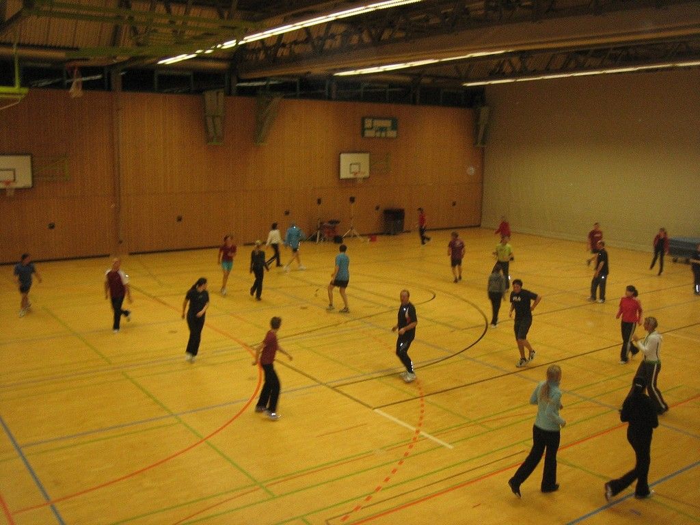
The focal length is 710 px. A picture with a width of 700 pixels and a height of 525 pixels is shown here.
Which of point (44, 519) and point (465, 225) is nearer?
point (44, 519)

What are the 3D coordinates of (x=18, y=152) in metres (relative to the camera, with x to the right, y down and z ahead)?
(-11.04, -3.67, 23.55)

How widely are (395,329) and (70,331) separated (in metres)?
7.78

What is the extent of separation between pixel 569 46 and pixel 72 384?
14968mm

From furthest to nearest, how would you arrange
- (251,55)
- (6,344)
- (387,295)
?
(251,55) > (387,295) > (6,344)

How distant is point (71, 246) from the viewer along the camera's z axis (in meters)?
25.1

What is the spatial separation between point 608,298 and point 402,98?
17314mm

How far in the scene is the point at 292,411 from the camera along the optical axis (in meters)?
11.2

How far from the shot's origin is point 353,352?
1448cm

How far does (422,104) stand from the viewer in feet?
115

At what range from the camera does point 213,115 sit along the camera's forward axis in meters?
27.1

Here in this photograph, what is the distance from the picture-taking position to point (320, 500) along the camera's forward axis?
27.4ft

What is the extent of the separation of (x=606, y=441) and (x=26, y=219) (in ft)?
67.4

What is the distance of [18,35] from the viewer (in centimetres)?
2170

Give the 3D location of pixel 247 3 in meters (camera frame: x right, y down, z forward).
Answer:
(-3.22, -8.16, 22.33)

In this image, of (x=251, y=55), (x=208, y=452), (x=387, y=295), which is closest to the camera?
(x=208, y=452)

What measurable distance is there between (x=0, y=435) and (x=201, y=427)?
2.82 metres

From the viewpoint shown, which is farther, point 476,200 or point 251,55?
point 476,200

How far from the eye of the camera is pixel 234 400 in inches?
459

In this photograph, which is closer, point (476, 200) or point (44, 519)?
point (44, 519)

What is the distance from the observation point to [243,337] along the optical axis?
1544 centimetres

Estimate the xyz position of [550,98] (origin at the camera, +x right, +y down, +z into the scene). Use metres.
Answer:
(9.37, -7.65, 33.06)

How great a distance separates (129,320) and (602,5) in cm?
1294
